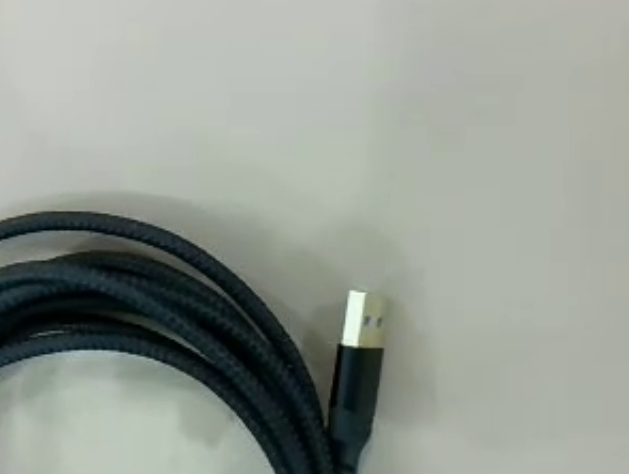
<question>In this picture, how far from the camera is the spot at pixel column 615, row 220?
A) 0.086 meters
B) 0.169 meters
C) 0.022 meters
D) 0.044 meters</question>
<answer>B) 0.169 meters</answer>
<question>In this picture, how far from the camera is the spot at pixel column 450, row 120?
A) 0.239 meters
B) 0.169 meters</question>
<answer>B) 0.169 meters</answer>
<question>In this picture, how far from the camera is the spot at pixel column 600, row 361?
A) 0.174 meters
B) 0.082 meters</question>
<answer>A) 0.174 meters</answer>
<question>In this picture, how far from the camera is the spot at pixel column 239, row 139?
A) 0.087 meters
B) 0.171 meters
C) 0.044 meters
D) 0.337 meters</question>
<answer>B) 0.171 meters</answer>
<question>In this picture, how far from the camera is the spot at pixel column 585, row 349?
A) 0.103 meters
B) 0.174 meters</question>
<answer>B) 0.174 meters</answer>
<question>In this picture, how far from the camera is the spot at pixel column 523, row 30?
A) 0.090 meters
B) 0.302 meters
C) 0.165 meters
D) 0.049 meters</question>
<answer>C) 0.165 meters</answer>
